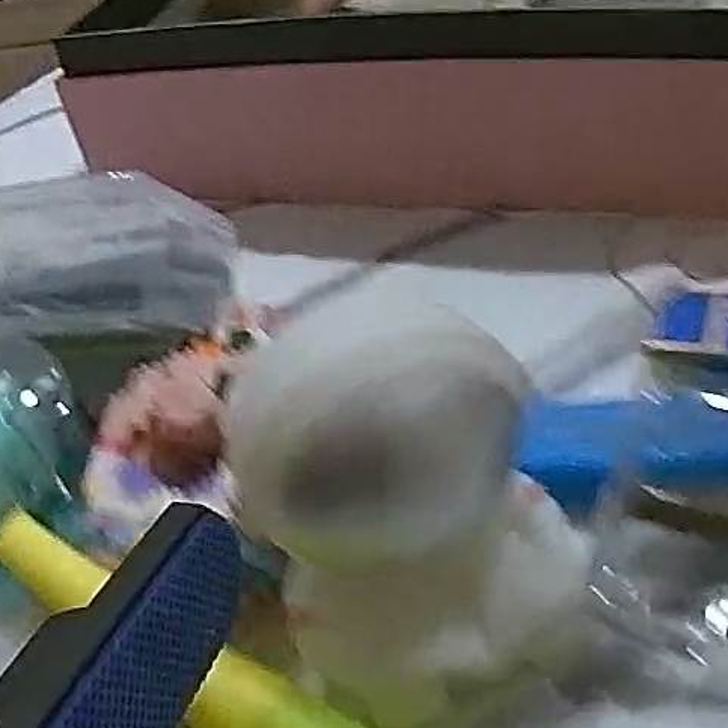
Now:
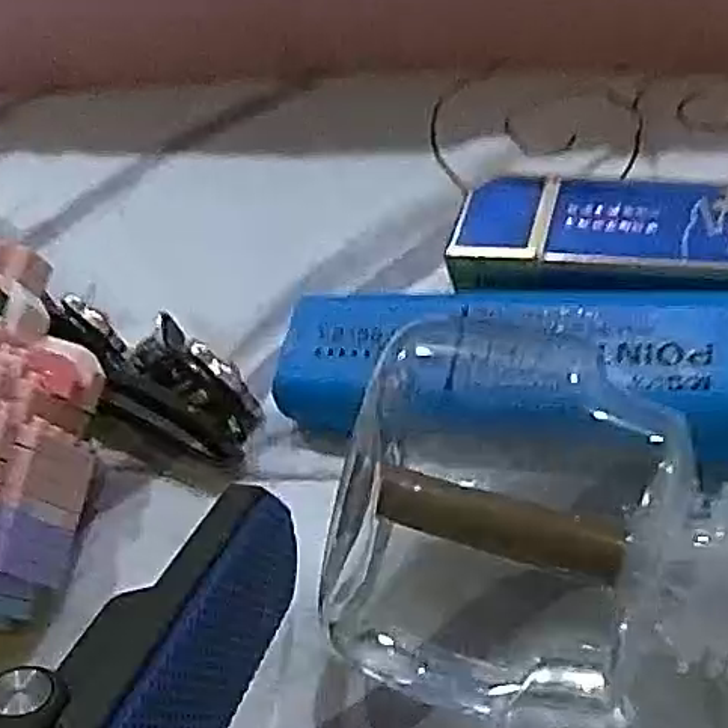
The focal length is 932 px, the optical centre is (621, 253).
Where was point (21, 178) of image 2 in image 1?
[253, 270]
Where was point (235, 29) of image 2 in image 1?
[443, 166]
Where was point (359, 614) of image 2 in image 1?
[604, 583]
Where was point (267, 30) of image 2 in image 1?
[471, 169]
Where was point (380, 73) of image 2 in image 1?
[562, 211]
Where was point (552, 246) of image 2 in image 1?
out of view
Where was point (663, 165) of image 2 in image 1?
out of view
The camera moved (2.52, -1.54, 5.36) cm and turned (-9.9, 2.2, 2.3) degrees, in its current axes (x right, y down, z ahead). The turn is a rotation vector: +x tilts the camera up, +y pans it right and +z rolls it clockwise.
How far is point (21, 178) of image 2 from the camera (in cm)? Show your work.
In image 1: (253, 270)
Lens distortion: too large to triangulate
Depth ≈ 18.2 cm
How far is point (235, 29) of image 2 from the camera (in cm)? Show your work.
In image 1: (443, 166)
Lens distortion: too large to triangulate
Depth ≈ 19.0 cm
